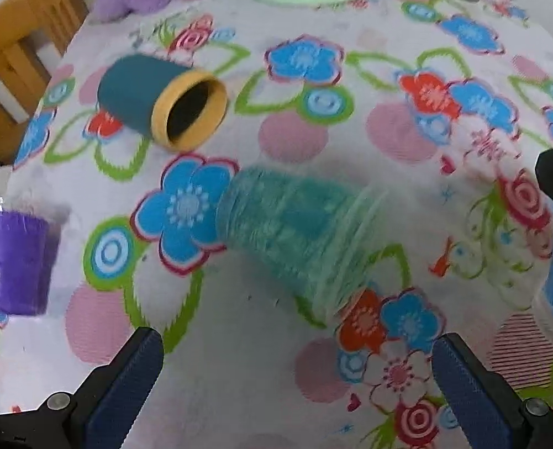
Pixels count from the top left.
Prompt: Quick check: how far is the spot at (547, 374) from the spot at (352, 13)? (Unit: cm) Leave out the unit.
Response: 41

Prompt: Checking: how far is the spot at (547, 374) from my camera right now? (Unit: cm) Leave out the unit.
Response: 16

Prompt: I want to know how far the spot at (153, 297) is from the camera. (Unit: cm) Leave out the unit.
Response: 21

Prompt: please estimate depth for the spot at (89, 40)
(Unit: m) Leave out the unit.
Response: 0.38

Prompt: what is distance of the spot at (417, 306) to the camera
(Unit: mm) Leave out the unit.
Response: 193

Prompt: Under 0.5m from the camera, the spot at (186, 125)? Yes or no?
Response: Yes

